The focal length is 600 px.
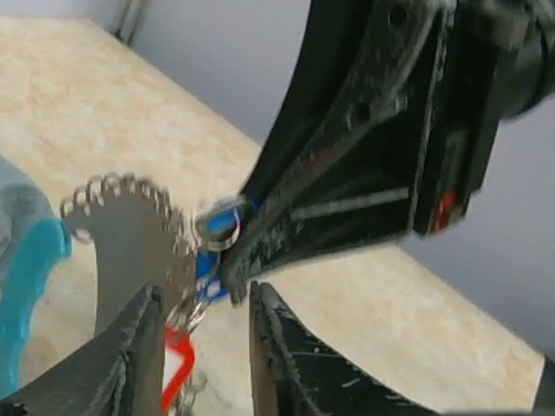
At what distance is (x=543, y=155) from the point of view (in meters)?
0.666

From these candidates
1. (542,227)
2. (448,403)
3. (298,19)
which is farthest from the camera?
(298,19)

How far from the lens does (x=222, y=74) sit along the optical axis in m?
0.822

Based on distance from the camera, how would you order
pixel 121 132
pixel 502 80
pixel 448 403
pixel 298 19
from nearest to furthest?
pixel 502 80 → pixel 448 403 → pixel 121 132 → pixel 298 19

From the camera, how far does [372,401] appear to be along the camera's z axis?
81 mm

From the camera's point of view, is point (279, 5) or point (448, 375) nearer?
point (448, 375)

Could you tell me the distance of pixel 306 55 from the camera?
0.222 meters

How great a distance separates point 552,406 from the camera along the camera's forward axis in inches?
23.36

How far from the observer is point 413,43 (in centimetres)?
19.0

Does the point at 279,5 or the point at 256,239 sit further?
the point at 279,5

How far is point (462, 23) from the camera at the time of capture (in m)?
0.195

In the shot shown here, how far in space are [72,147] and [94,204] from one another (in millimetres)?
325

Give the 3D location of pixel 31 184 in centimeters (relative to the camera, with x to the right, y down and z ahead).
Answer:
(-17.3, -1.7, 40.2)

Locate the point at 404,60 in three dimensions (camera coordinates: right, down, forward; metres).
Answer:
(0.039, -0.046, 0.193)

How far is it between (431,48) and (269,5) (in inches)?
24.09

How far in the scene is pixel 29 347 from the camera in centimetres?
33.7

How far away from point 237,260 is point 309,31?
87mm

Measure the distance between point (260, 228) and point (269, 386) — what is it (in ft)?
0.384

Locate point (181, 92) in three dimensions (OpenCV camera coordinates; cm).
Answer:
(-12.3, -14.7, 75.4)

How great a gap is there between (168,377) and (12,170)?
287 mm

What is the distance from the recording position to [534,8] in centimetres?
23.1

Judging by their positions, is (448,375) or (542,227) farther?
(542,227)

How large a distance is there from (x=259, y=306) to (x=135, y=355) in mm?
38
